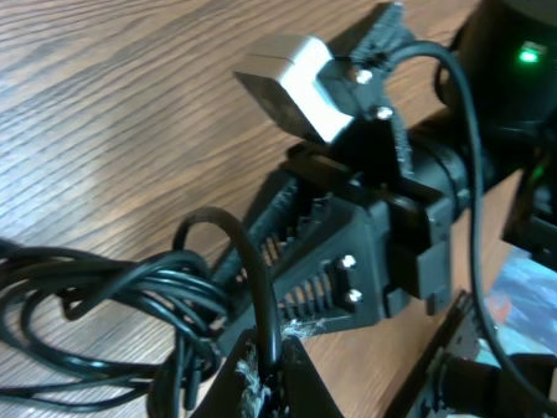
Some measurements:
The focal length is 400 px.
estimated 3D distance, the surface at <437, 227> to the surface at <102, 412> (mm) ... 257
distance from camera to the surface at <350, 382> (mm) ... 444
the surface at <117, 72> z distance from camera (mm) ... 301
the surface at <102, 412> farther than the surface at <246, 77> by (mm) ... 110
